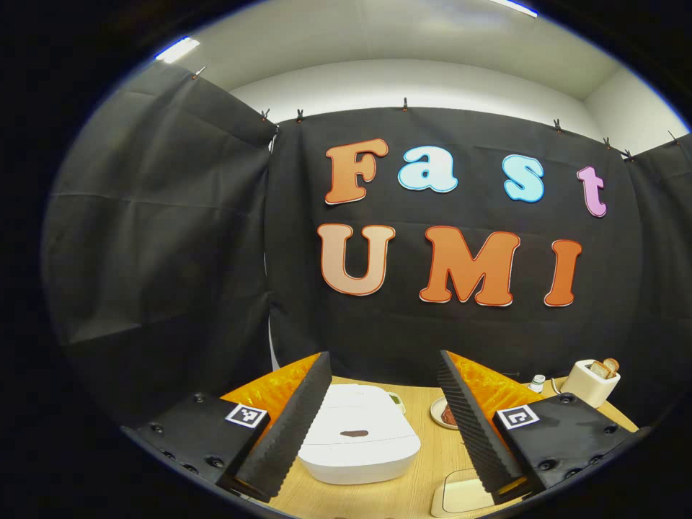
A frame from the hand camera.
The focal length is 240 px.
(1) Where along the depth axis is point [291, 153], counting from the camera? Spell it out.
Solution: one hundred seven centimetres
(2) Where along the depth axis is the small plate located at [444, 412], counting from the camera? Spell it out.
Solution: fifty-three centimetres
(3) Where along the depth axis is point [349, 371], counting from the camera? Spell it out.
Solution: ninety-six centimetres
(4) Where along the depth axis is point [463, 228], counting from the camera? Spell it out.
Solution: seventy-seven centimetres
